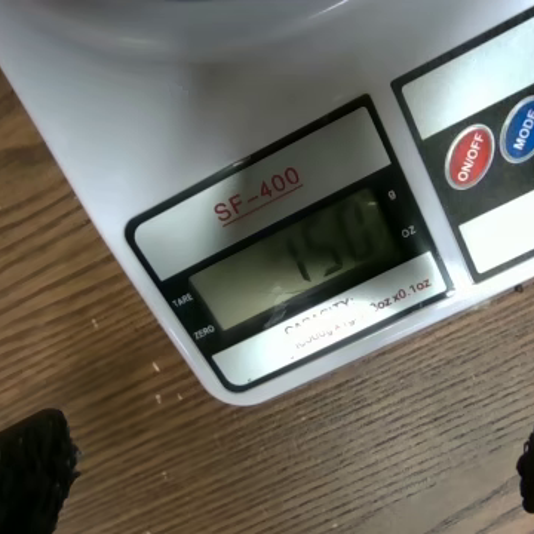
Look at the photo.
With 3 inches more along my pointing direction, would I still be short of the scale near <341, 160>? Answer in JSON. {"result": false}
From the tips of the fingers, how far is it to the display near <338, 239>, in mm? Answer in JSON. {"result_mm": 50}
